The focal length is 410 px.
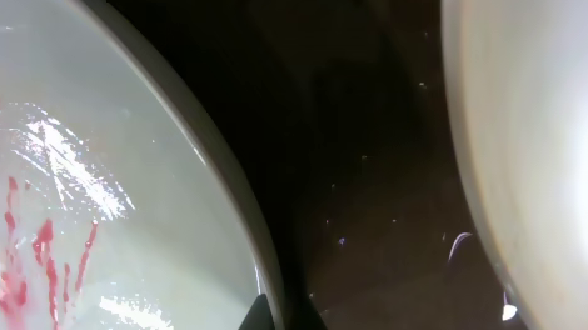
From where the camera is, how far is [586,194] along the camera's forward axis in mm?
69

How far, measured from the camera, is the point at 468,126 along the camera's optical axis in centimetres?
7.0

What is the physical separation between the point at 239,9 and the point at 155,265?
0.068 m

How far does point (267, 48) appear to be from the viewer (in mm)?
75

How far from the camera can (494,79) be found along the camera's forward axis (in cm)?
6.6

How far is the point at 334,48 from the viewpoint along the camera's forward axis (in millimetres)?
72

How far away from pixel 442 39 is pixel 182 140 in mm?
54

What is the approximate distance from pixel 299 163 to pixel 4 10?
68 mm

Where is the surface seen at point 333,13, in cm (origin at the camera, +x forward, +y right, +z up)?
(7.0, 0.7, 2.6)

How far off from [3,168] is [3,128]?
13mm

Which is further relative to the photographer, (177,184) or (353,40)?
(177,184)

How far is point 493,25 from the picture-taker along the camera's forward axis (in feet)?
0.207

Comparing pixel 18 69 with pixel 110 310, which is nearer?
pixel 18 69

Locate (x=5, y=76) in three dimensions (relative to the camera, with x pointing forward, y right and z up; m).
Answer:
(0.090, -0.065, 0.020)

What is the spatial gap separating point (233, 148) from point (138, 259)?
0.144 ft

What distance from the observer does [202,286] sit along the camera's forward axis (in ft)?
0.338

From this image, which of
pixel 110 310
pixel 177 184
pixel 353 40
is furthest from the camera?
pixel 110 310

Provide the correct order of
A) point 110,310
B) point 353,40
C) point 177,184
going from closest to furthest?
point 353,40 < point 177,184 < point 110,310

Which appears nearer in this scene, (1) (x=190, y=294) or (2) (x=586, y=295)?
(2) (x=586, y=295)

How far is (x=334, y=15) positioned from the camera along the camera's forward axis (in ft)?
0.230

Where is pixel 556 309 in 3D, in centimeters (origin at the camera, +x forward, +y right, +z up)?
(8.0, 5.1, -2.8)

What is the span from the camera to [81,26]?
78mm
